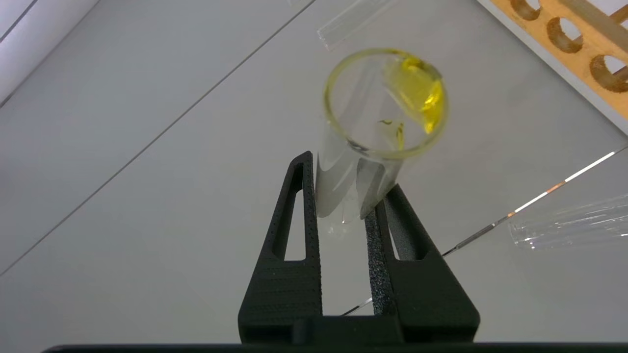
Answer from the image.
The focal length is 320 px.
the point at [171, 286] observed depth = 480 millimetres
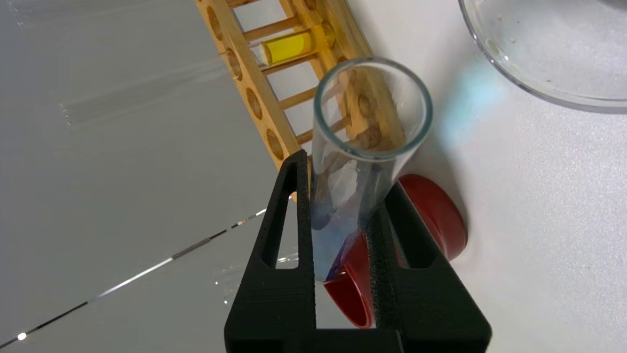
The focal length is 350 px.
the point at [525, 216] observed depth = 189 millimetres
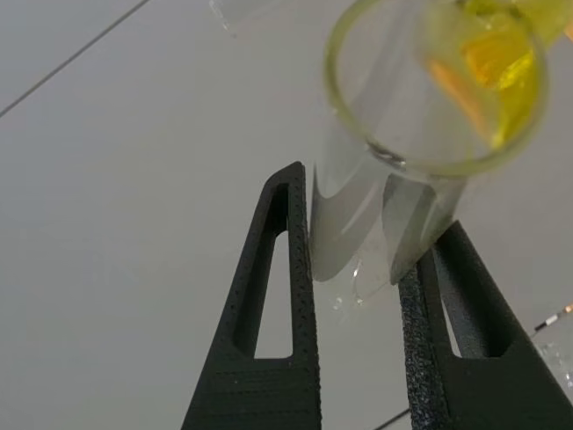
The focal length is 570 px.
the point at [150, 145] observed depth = 469 millimetres
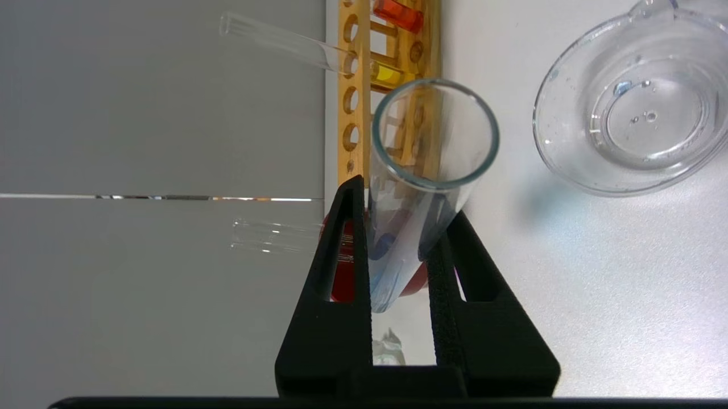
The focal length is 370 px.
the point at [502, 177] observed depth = 280 millimetres
